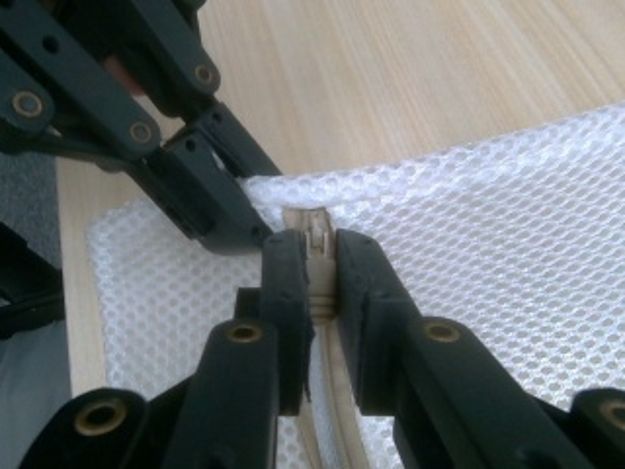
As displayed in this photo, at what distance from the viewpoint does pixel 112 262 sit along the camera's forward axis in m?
0.15

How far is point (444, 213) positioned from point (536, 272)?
3.4 cm

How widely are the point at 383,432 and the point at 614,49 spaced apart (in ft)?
0.54

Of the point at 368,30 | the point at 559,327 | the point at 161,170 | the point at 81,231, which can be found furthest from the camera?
the point at 368,30

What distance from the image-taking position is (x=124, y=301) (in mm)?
149

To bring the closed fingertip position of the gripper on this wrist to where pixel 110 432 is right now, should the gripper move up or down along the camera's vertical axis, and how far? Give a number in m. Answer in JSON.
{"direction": "down", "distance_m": 0.018}

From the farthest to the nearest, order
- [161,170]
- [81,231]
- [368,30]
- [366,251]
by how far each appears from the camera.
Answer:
[368,30], [81,231], [161,170], [366,251]

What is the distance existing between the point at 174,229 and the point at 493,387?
0.416ft

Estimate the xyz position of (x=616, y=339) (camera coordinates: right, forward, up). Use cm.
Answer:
(9.2, 13.7, -3.2)

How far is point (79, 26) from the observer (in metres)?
0.11

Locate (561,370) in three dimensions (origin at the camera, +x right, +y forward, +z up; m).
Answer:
(0.075, 0.135, -0.041)

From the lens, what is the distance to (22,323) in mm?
296

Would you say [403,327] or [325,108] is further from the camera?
[325,108]

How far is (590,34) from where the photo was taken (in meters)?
0.17

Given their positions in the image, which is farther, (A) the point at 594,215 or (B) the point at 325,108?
(B) the point at 325,108

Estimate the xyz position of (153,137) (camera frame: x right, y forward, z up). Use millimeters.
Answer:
(-42, 109, 26)

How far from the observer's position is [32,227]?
79.7 cm

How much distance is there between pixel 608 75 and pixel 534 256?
0.08 meters

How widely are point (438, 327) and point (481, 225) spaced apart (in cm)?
9.1

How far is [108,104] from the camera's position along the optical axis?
0.325 ft

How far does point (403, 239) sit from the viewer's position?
14.8 centimetres

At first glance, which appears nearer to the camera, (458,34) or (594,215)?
(594,215)

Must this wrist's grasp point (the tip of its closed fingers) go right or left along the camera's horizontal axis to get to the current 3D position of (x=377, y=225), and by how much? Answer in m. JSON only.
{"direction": "right", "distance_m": 0.023}

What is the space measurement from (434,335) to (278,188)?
0.06 metres

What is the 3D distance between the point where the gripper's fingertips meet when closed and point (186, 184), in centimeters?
4.2

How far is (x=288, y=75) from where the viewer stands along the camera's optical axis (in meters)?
0.18

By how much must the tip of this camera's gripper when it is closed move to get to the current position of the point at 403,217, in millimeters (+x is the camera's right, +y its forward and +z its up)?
(32, 37, 12)
